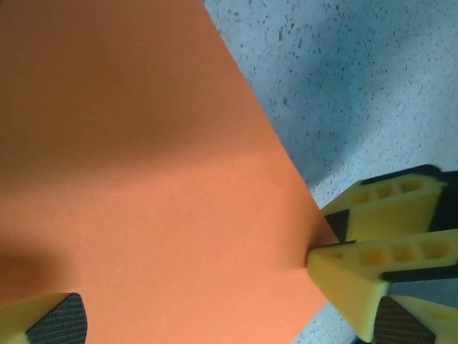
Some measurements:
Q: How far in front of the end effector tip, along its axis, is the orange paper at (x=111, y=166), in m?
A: About 0.019 m.
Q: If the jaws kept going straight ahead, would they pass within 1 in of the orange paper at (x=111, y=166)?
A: No.
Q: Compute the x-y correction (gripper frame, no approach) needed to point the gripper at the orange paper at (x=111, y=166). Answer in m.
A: Left by 0.031 m, up by 0.032 m.
